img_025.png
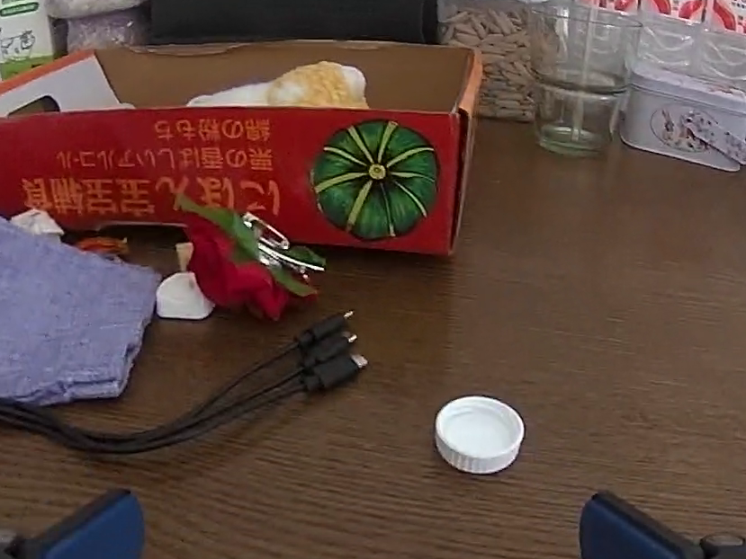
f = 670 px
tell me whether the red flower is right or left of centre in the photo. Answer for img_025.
left
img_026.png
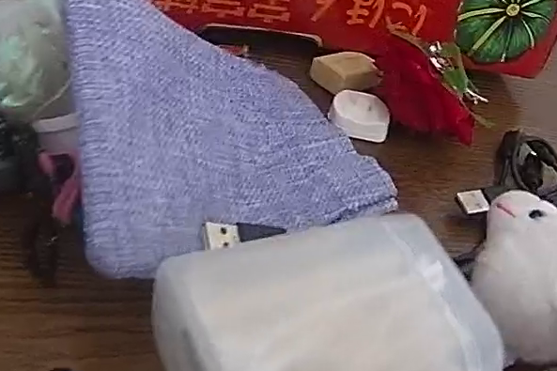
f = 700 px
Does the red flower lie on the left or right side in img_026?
right
